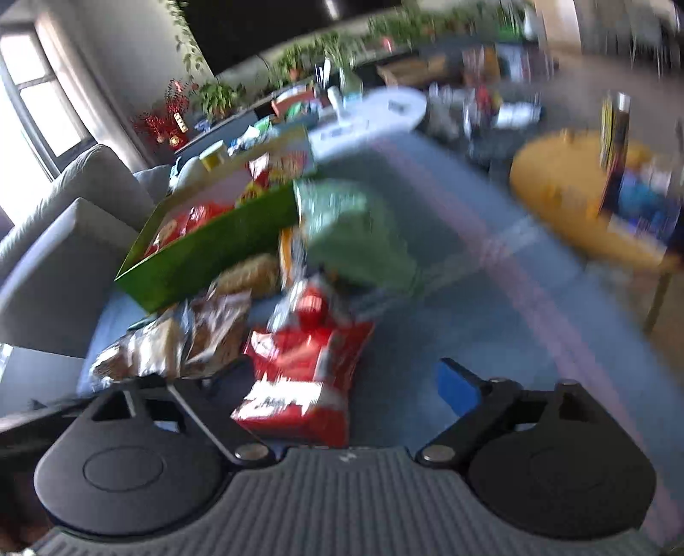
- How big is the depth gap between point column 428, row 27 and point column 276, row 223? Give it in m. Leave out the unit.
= 1.48
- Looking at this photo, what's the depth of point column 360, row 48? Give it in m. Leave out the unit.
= 1.92
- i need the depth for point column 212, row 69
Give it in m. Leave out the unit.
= 1.78
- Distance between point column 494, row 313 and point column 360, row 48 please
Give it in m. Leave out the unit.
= 2.49
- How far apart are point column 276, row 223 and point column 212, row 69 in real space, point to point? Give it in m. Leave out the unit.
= 2.31
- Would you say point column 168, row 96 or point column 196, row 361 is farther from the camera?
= point column 168, row 96
